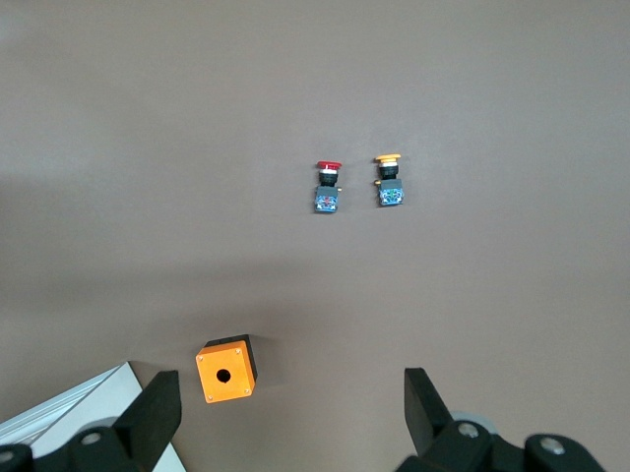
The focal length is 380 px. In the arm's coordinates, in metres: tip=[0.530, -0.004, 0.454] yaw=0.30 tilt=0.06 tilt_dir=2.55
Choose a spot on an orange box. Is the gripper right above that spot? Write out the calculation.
Orange box: pixel (225, 368)
Going straight down, the gripper lands at: (317, 253)
Offset right in the image ≈ -0.139 m
Offset up in the image ≈ -0.165 m
Image right, in the arm's axes = (cos(yaw), sin(yaw)) = (cos(0.30), sin(0.30)) = (0.955, 0.296)
Image up, in the arm's axes = (-sin(yaw), cos(yaw)) = (-0.296, 0.955)
Move = offset right * image right + offset up * image up = -0.139 * (0.955, 0.296) + (-0.165) * (-0.296, 0.955) = (-0.084, -0.199) m
Target = tip + move = (0.530, -0.004) + (-0.084, -0.199) = (0.446, -0.203) m
Distance to move = sqrt((-0.084)^2 + (-0.199)^2) = 0.216 m
Lined up (within 0.02 m)? 0.216 >= 0.02, so no
